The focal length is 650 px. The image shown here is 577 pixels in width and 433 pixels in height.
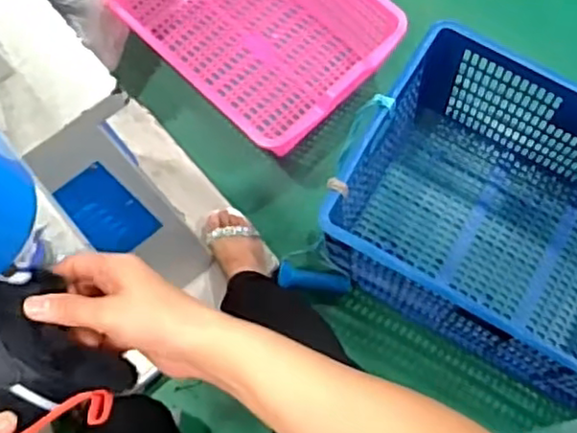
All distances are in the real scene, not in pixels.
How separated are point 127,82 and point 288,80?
34.3 cm

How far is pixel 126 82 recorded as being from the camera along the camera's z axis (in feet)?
4.588

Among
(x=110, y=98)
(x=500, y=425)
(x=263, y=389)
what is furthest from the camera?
(x=500, y=425)

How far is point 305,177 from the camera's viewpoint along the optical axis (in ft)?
4.100

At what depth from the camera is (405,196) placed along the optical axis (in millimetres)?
1204

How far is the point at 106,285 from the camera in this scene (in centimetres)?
45.8

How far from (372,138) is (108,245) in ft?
1.370

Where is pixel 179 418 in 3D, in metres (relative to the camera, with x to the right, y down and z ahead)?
(-0.178, 0.340, 1.147)

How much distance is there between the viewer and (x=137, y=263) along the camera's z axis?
45.8 centimetres

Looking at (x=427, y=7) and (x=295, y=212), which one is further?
(x=427, y=7)

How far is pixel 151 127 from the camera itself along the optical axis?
1245 mm

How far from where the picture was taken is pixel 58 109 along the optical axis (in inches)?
24.23

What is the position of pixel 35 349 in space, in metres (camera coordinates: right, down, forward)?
(-0.154, 0.082, 0.434)

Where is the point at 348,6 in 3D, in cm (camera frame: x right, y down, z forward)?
(11.9, -40.9, 126.1)

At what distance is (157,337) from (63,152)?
0.924 feet

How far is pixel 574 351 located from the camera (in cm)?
111.9

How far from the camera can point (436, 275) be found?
3.886ft

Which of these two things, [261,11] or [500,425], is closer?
[500,425]

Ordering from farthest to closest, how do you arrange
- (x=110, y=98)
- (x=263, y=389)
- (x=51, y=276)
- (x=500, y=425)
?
(x=500, y=425), (x=110, y=98), (x=51, y=276), (x=263, y=389)

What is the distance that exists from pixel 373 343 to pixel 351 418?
801 mm

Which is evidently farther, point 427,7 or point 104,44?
point 427,7

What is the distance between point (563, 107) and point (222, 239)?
0.613m

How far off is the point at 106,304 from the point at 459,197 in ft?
2.940
